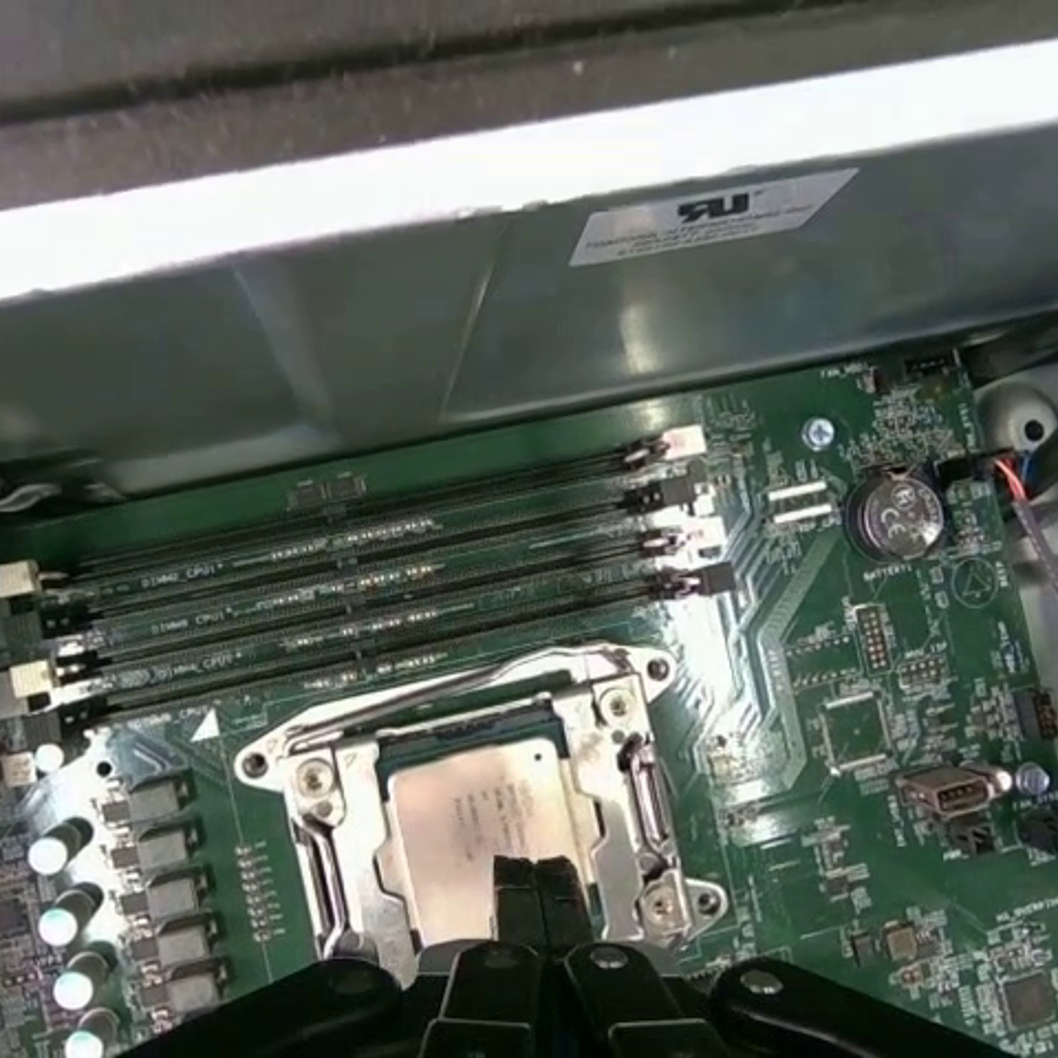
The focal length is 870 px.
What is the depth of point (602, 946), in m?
0.116
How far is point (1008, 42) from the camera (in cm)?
5.8
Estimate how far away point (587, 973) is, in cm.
10.8
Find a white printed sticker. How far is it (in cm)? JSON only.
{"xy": [702, 219], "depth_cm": 9.9}
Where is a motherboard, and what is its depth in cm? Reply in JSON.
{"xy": [135, 759], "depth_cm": 19.1}
